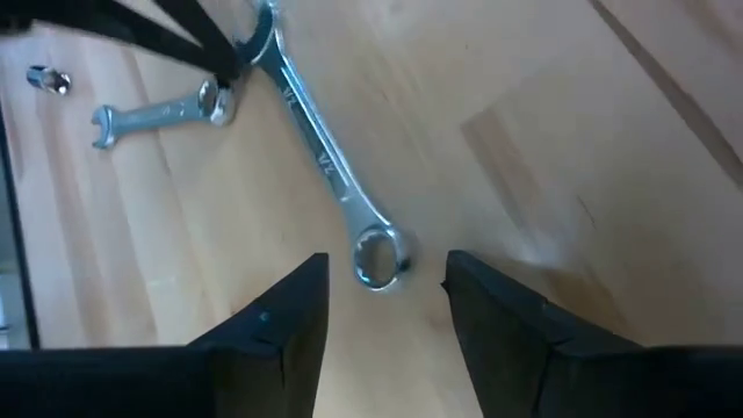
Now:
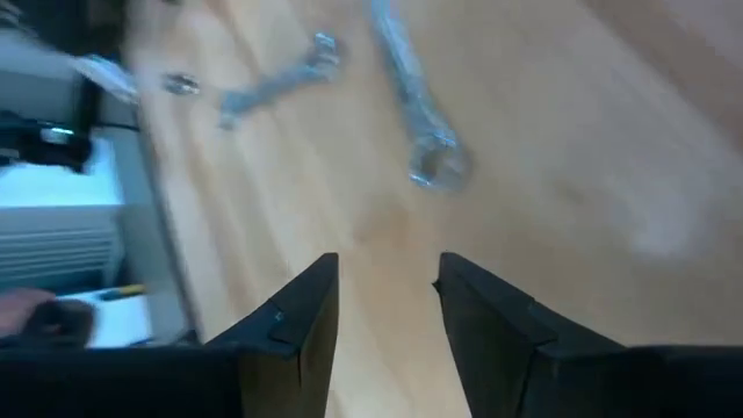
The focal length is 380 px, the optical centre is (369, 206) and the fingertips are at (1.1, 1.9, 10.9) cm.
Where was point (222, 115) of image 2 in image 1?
[97, 131]
